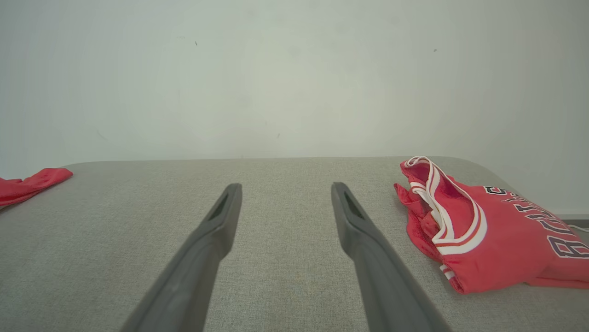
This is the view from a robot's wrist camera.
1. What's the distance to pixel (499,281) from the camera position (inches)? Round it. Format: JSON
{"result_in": 8}
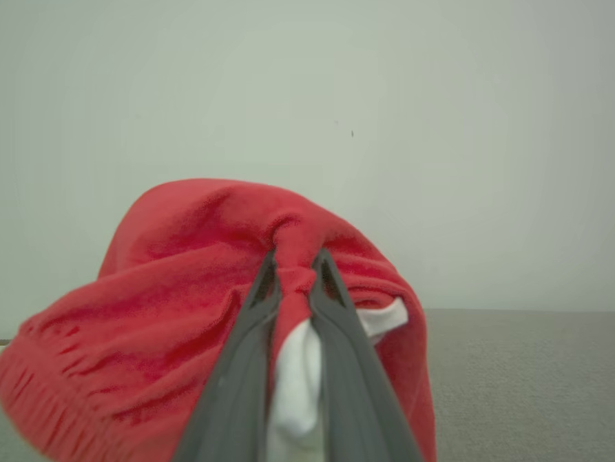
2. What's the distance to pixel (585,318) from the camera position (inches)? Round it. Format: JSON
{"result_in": 19}
